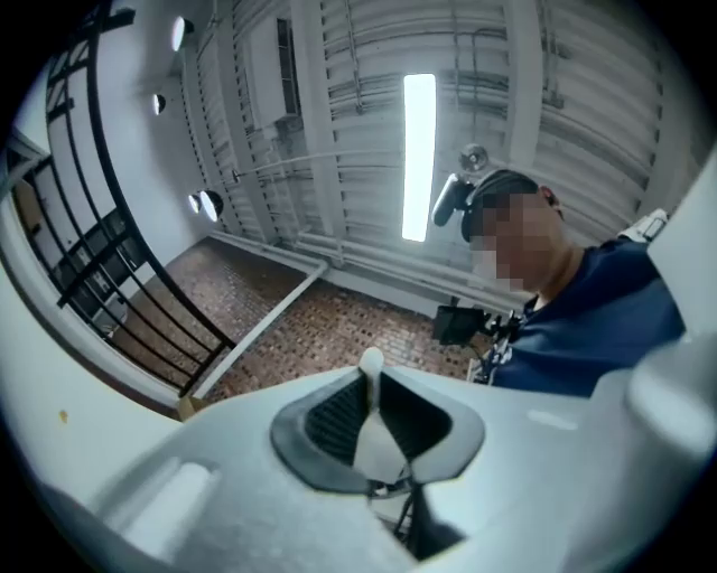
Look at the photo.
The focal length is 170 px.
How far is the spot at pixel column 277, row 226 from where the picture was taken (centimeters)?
Approximately 308.0 centimeters.
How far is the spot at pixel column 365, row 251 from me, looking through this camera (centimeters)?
Approximately 187.1 centimeters.
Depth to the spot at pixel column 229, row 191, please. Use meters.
Approximately 3.125 meters.
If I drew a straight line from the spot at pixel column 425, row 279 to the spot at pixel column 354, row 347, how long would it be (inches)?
Approximately 39.8 inches.
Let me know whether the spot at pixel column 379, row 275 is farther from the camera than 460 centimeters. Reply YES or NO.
NO.
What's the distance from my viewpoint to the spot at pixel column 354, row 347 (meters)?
Approximately 1.539 meters.
